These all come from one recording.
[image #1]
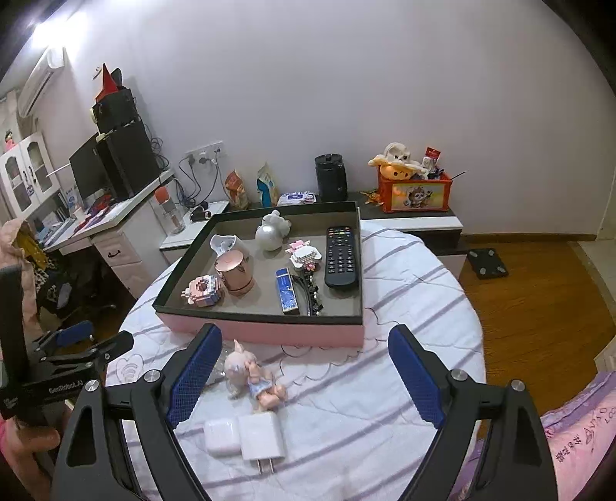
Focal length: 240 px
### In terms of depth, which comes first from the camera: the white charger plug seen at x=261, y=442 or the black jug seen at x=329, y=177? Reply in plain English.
Measured from the camera, the closer of the white charger plug seen at x=261, y=442 and the black jug seen at x=329, y=177 is the white charger plug.

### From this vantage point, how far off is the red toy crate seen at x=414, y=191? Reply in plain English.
The red toy crate seen at x=414, y=191 appears at a camera distance of 0.927 meters.

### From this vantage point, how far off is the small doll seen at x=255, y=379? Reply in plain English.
The small doll seen at x=255, y=379 appears at a camera distance of 0.219 meters.

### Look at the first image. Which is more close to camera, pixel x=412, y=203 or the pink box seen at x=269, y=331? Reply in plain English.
Measured from the camera, the closer of pixel x=412, y=203 and the pink box seen at x=269, y=331 is the pink box seen at x=269, y=331.

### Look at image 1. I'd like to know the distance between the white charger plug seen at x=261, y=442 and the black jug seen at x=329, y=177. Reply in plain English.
The real-world distance between the white charger plug seen at x=261, y=442 and the black jug seen at x=329, y=177 is approximately 1.032 meters.

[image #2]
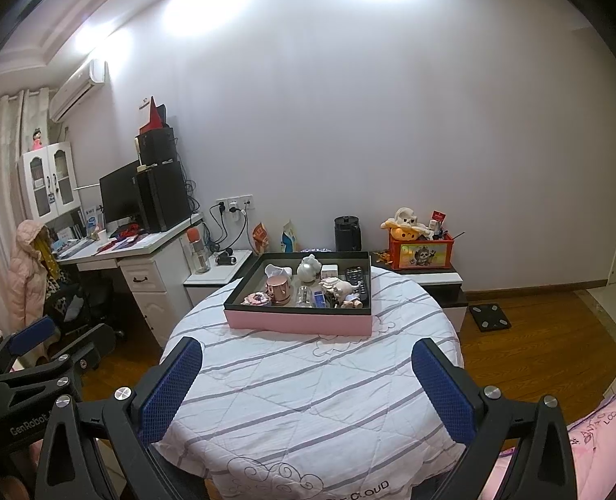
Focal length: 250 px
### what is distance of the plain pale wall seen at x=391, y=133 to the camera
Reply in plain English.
From the look of it, the plain pale wall seen at x=391, y=133 is 1.195 meters from the camera.

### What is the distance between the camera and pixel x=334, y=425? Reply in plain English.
Relative to the camera, pixel x=334, y=425 sits at a depth of 0.265 meters.

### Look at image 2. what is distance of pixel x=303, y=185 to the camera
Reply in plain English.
Along the camera's viewing axis, pixel x=303, y=185 is 1.381 meters out.

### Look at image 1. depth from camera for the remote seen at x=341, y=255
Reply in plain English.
The remote seen at x=341, y=255 appears at a camera distance of 0.350 meters.

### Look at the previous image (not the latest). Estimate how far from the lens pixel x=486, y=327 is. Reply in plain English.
Relative to the camera, pixel x=486, y=327 sits at a depth of 0.878 meters.

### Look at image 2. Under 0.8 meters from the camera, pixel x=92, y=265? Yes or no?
No.

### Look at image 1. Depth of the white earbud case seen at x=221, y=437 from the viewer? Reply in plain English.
The z-distance from the camera to the white earbud case seen at x=221, y=437 is 0.184 meters.

